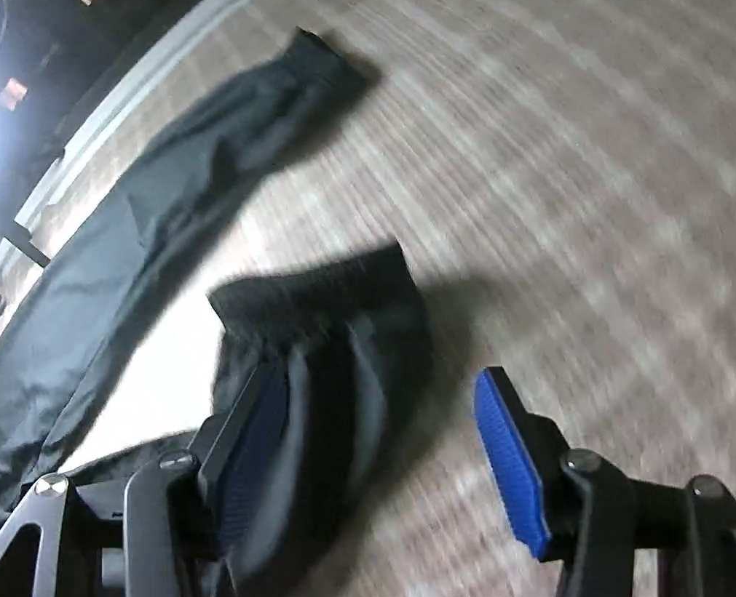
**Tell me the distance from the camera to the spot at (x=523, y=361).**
0.197 m

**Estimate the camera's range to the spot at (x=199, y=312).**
0.300 m

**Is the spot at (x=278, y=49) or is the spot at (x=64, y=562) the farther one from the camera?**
the spot at (x=278, y=49)

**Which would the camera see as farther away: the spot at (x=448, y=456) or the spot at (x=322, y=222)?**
the spot at (x=322, y=222)

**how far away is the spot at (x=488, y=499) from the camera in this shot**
0.175 m

